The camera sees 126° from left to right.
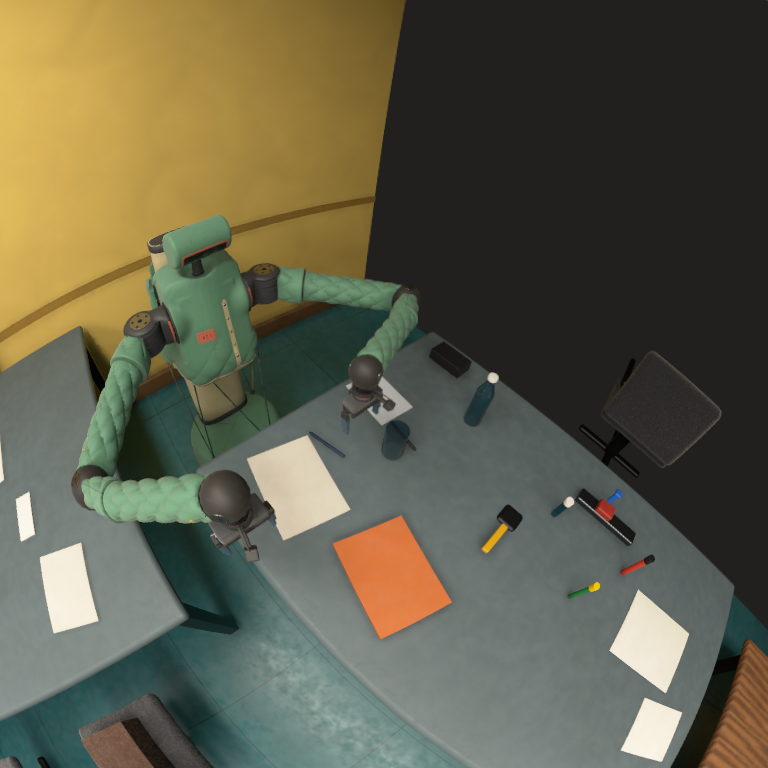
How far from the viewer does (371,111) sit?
1861 millimetres

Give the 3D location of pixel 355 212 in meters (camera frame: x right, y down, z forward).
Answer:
(-0.216, -1.300, 2.419)

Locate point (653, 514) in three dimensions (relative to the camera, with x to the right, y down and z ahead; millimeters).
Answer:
(1105, 535, 1059)

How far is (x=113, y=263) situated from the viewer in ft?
4.494

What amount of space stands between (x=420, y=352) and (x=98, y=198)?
1749mm

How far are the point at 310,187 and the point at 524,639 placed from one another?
253.1 centimetres

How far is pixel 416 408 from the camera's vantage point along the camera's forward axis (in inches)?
50.71

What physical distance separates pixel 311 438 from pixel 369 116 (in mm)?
2139

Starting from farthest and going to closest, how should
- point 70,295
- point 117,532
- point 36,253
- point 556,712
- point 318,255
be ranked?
point 318,255
point 70,295
point 36,253
point 117,532
point 556,712

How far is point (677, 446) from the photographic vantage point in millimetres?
1424

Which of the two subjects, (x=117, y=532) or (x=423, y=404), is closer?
(x=117, y=532)

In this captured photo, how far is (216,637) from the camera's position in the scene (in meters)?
1.148

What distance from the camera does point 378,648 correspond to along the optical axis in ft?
2.356

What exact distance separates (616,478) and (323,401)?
121.5cm

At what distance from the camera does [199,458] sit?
1.582m

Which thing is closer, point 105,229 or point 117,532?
point 117,532

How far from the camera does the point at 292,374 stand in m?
2.285

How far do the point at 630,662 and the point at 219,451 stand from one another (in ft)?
6.364

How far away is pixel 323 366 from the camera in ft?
7.786

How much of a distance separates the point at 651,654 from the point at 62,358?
272.1 cm

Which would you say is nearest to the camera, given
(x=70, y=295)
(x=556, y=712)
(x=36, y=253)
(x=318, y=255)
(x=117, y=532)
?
(x=556, y=712)

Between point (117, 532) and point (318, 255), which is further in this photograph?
point (318, 255)

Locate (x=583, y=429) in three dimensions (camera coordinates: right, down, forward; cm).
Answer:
(141.7, 32.3, 218.4)
